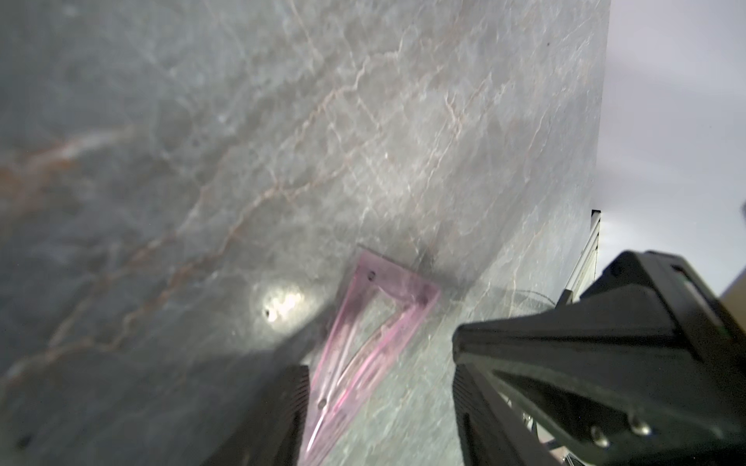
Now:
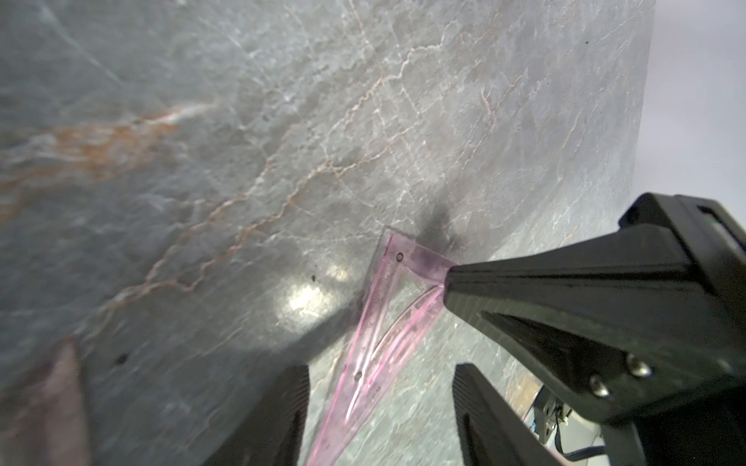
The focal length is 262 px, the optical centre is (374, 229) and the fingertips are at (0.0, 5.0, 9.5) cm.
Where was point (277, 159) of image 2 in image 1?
[214, 188]
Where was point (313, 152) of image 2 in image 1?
[258, 176]
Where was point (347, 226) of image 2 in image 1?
[304, 252]
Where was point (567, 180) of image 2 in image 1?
[534, 180]
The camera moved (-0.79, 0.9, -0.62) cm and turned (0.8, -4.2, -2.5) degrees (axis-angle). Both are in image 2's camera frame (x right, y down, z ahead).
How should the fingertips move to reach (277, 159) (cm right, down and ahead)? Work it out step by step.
In image 1: (214, 188)
Lens distortion: small
With the camera's turn undone = (214, 188) rotated by (-0.8, 4.2, 2.5) degrees = (241, 187)
Shift in x = 241 - 277 = -36 px
Pixels from centre = 241 - 374 = -133 px
Depth = (focal length * move right - pixels from centre * move ahead) / shift = (262 * (-0.79) - (-133) * (-0.62)) / (-36) = (-206.98 - 82.46) / (-36) = -289.44 / (-36) = 8.0 cm
Right of the camera ~ -3.0 cm
Down from the camera ~ -2.0 cm
Offset = (right, down, depth) - fingertips = (-3.0, -2.0, 8.0) - (0.0, 5.0, 9.5) = (-3.0, -7.0, -1.5) cm
Would closing now pinch that exact spot? no
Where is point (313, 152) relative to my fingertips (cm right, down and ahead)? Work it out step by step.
In image 1: (258, 176)
Lens distortion: small
With the camera's turn undone = (258, 176) rotated by (-0.8, 4.2, 2.5) degrees = (283, 177)
Shift in x = 283 - 313 = -30 px
Pixels from centre = 283 - 374 = -91 px
Depth = (focal length * move right - pixels from centre * move ahead) / shift = (262 * (-0.79) - (-91) * (-0.62)) / (-30) = (-206.98 - 56.42) / (-30) = -263.4 / (-30) = 8.8 cm
Right of the camera ~ -2.0 cm
Down from the camera ~ -2.4 cm
Offset = (right, down, depth) - fingertips = (-2.0, -2.4, 8.8) - (0.0, 5.0, 9.5) = (-2.0, -7.4, -0.7) cm
Would closing now pinch that exact spot? no
